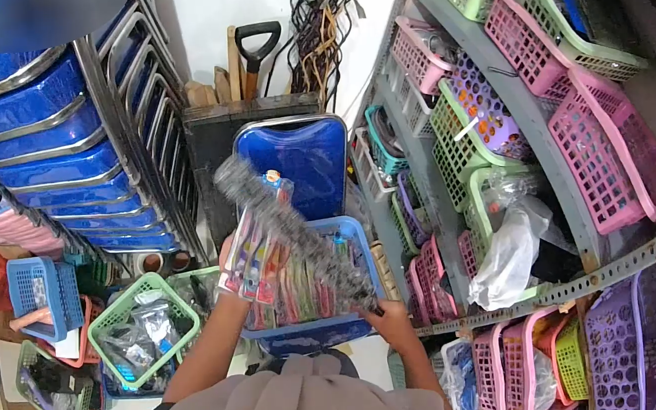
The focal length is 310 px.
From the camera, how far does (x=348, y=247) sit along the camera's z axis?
95.3 cm

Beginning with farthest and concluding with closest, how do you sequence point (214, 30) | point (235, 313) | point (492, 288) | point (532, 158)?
1. point (214, 30)
2. point (532, 158)
3. point (492, 288)
4. point (235, 313)

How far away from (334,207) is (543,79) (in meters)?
0.732

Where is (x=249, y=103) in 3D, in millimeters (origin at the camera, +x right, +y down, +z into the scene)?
(-248, -323, 918)

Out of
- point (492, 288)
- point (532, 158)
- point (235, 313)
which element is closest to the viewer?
point (235, 313)

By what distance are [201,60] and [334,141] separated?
607 mm

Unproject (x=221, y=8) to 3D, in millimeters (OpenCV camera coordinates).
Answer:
(-327, -638, 799)

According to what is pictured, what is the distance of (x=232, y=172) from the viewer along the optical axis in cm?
42.9

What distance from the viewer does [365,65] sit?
1121 mm

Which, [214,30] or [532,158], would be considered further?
[214,30]

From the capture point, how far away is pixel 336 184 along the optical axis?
0.940 m

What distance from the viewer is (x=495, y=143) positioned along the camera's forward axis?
630mm

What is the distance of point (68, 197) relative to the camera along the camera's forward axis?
0.524 metres

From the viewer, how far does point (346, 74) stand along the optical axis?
118.0 centimetres

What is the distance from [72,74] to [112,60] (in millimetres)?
115

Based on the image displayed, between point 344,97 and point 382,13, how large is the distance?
1.473 feet

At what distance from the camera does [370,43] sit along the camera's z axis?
40.39 inches

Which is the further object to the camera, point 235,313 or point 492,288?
point 492,288

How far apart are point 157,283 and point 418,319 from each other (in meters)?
1.085

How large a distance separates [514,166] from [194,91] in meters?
0.950

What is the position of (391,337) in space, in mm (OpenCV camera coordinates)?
(117, 234, 499)

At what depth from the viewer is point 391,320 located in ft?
1.674

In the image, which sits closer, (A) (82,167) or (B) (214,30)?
(A) (82,167)
